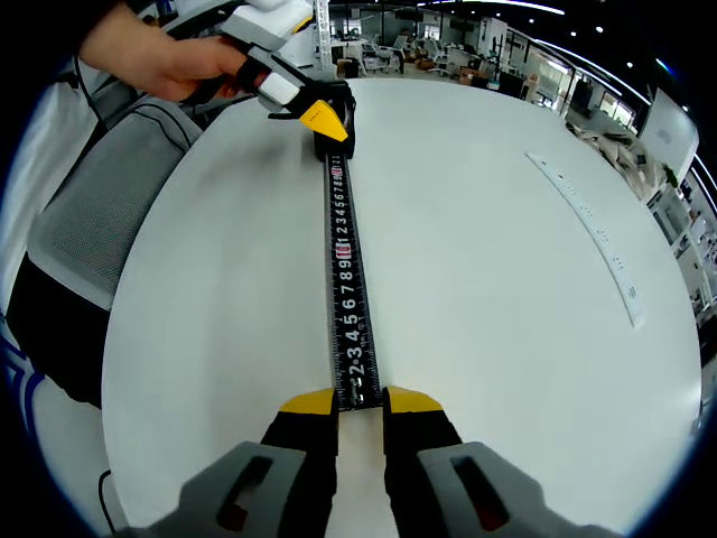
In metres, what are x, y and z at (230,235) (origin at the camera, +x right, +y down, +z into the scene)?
(-0.120, -0.037, 0.189)

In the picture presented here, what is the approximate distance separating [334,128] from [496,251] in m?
0.183

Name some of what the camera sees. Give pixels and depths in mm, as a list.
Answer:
- blade (345, 281): 150 mm
- case (348, 129): 208 mm

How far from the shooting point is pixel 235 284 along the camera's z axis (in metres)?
0.164

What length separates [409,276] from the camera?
164 millimetres

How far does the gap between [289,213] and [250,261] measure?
2.23 inches

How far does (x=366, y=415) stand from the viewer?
11.9cm

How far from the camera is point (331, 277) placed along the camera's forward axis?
6.05 inches

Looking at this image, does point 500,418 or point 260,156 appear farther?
point 260,156

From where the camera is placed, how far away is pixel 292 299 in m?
0.157

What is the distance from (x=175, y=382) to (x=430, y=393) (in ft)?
0.592

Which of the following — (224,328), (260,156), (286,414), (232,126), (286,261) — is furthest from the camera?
(232,126)

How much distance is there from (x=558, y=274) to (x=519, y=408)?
12.7cm

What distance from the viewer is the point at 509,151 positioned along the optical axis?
0.269 meters

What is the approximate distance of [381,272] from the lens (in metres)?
0.166

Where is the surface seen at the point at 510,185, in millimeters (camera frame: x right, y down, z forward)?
(171, -106, 222)

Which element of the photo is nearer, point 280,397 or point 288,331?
point 280,397

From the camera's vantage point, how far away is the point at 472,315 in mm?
148
